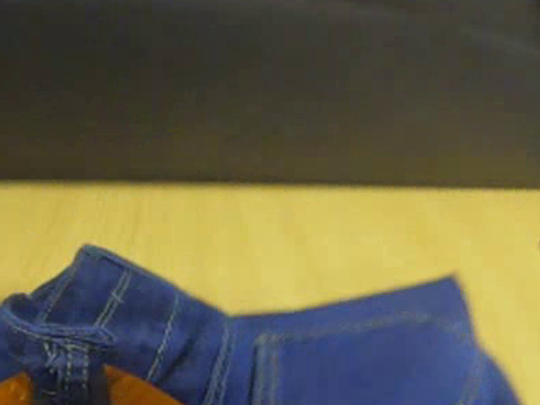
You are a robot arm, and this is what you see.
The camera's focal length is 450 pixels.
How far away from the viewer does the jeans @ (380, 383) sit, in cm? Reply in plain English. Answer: It's about 22.7 cm away.
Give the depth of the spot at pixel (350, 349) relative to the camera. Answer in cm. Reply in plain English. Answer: Looks like 25.1 cm.
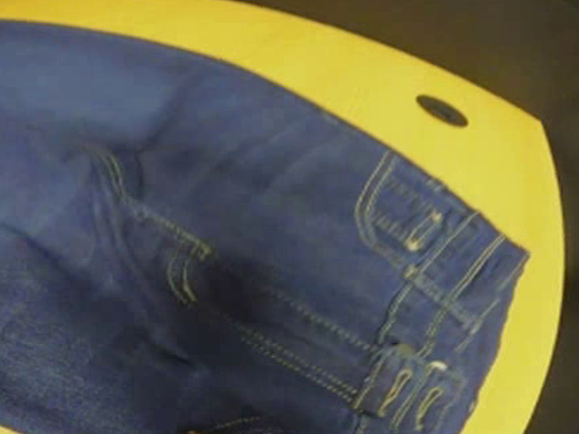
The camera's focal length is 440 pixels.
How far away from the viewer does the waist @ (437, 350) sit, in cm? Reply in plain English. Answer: It's about 19.4 cm away.
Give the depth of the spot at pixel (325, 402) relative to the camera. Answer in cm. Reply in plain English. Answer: Looks like 16.3 cm.
